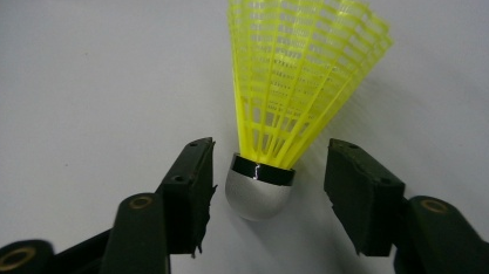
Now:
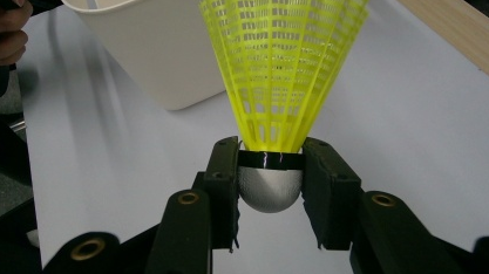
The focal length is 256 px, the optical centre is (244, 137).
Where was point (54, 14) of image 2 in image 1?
out of view
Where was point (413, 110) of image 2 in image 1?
out of view
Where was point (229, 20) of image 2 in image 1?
moved
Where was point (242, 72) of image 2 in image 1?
moved
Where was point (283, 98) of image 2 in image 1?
moved
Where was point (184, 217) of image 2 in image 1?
on the gripper
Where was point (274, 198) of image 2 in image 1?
moved
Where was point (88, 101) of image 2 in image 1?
out of view
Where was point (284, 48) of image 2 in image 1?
moved
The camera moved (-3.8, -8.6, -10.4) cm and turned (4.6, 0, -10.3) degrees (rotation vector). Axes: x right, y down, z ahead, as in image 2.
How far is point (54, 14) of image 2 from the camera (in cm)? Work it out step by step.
Match in image 1: out of view, so can't triangulate
Estimated depth ~ 39.5 cm
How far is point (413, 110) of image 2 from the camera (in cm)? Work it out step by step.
Match in image 1: out of view, so can't triangulate
Estimated depth ~ 27.1 cm
